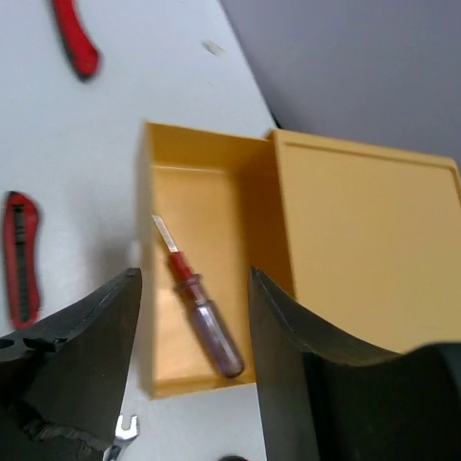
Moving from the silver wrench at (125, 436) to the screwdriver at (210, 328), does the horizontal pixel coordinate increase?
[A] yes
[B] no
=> A
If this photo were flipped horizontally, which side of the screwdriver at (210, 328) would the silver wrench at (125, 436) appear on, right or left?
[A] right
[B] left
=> A
